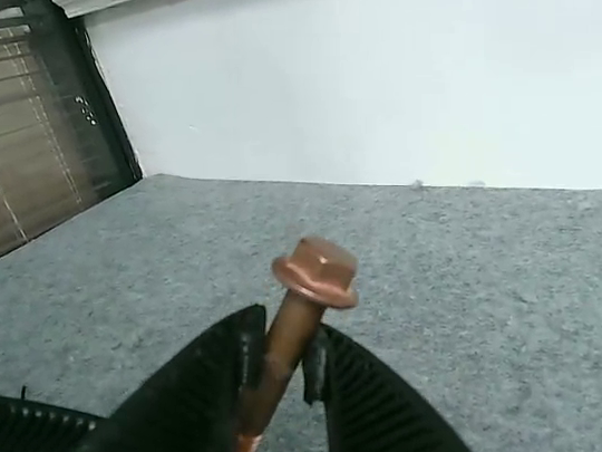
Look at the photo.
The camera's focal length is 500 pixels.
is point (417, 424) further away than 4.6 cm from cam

Yep

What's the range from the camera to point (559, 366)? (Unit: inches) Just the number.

10.6

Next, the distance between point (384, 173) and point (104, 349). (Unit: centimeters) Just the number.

31.5

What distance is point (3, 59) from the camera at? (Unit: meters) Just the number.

0.620

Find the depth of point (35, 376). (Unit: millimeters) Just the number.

384

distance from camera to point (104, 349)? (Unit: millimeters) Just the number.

393

